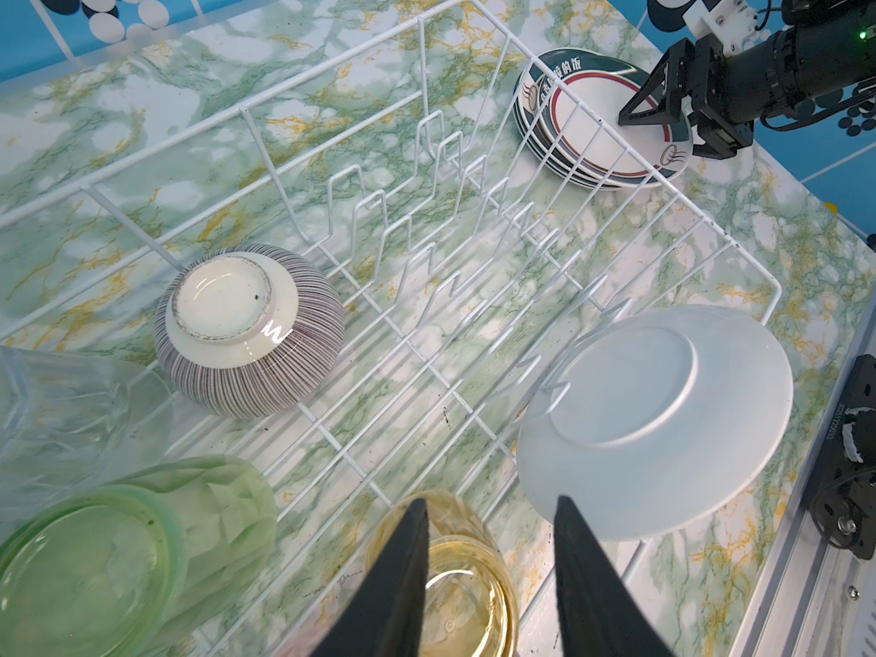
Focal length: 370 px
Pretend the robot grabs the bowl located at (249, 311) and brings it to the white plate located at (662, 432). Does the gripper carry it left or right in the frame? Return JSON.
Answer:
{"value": "right"}
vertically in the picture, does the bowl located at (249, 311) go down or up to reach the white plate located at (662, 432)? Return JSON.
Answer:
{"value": "down"}
